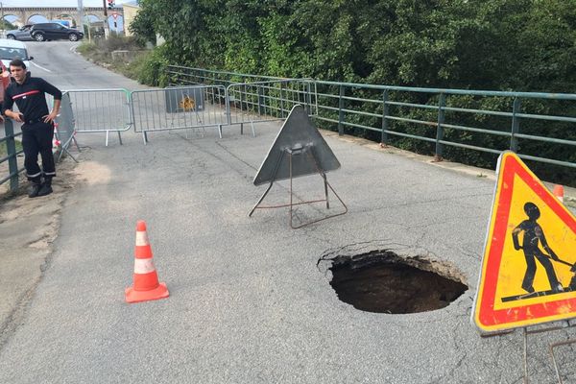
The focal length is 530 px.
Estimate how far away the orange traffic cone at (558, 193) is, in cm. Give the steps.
Edges: (561, 185), (561, 202)
Real size ≈ 13.6 cm
Size in the image = 202 − 185 = 17 px
Depth = focal length × real size ÷ size in the image = 530 × 13.6 ÷ 17 = 424.0 cm
